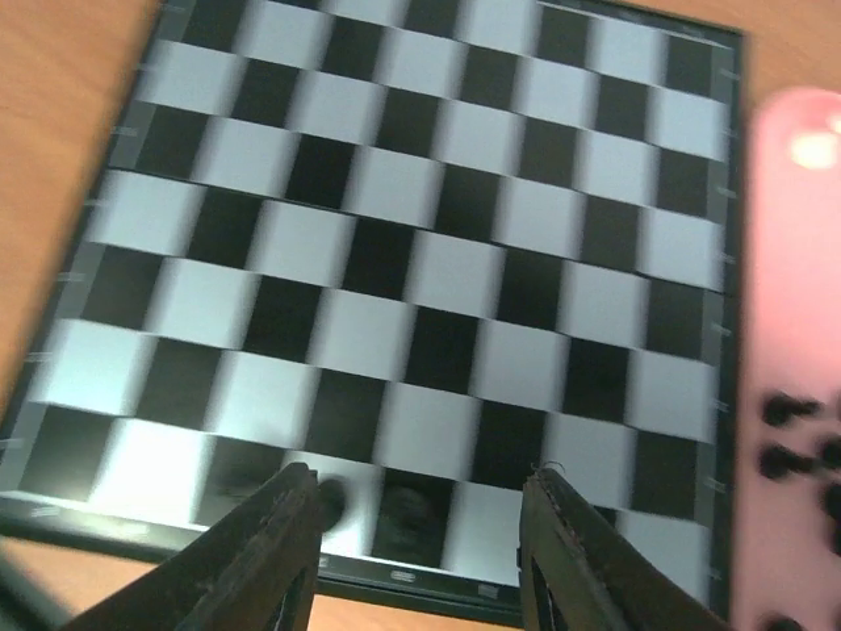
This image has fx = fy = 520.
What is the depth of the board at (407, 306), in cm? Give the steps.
True size ~ 27.8 cm
Endpoints: (54, 294), (738, 319)
Apparent size = sqrt((738 - 54)**2 + (319 - 294)**2) = 684 px
Distance from the camera = focal length * true size / apparent size = 520 * 27.8 / 684 = 21.1 cm
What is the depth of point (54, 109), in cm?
23.0
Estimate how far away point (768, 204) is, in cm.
24.6
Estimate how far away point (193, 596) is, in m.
0.05
